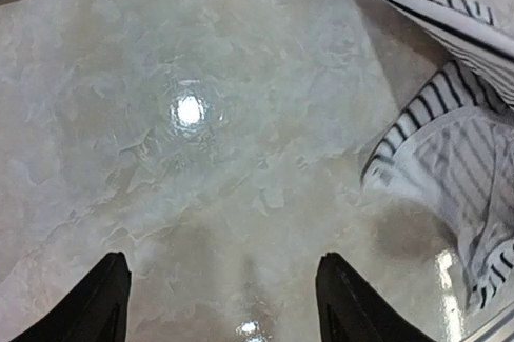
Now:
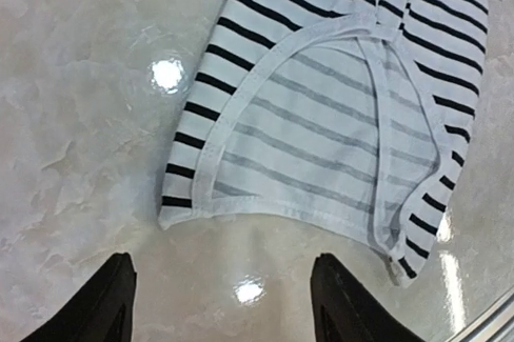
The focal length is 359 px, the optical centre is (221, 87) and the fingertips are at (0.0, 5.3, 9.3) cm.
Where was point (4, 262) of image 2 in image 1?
[69, 233]
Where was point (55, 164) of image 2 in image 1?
[133, 148]
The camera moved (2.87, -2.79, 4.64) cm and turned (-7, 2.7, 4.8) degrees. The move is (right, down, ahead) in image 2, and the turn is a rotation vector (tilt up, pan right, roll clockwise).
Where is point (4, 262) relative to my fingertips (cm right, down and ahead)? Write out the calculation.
In image 1: (69, 233)
Lens distortion: too large to triangulate
Depth by eye ≈ 18.1 cm
Right of the camera ≈ -13.8 cm
Down from the camera ≈ 11.1 cm
Offset = (right, down, depth) - fingertips = (-13.8, 11.1, 18.1) - (0.0, 5.3, 9.3) = (-13.8, 5.8, 8.8) cm
If I closed now, would that point be between the fingertips? no
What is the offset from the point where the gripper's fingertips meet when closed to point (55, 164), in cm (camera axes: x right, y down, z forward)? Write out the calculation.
In image 1: (133, 148)
Lens distortion: too large to triangulate
Depth by eye ≈ 19.4 cm
Right of the camera ≈ -9.9 cm
Down from the camera ≈ 4.6 cm
Offset = (right, down, depth) - fingertips = (-9.9, 4.6, 19.4) - (0.0, 5.3, 9.3) = (-9.9, -0.7, 10.1) cm
If I closed now, would that point be between the fingertips? no
